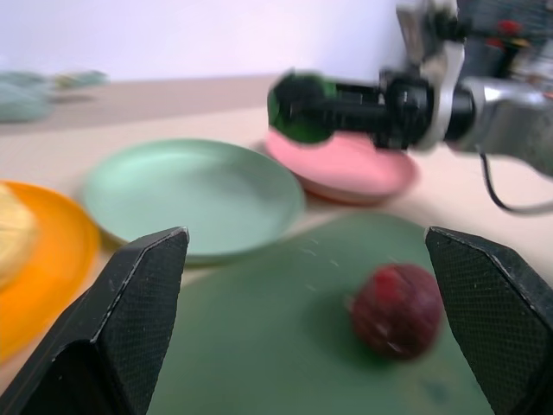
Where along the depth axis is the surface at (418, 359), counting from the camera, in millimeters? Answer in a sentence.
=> Looking through the camera, the surface at (418, 359) is about 214 mm away.
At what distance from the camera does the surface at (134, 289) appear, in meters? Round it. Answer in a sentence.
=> Measured from the camera, the surface at (134, 289) is 0.07 m away.
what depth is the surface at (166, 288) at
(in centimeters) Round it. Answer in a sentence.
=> From where the picture was taken, the surface at (166, 288) is about 8 cm away.
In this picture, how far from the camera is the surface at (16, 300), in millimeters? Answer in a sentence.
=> In this image, the depth of the surface at (16, 300) is roughly 208 mm.
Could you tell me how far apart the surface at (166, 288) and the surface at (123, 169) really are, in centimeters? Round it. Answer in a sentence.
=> The actual distance between the surface at (166, 288) and the surface at (123, 169) is close to 29 cm.
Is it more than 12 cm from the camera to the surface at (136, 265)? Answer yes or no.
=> No
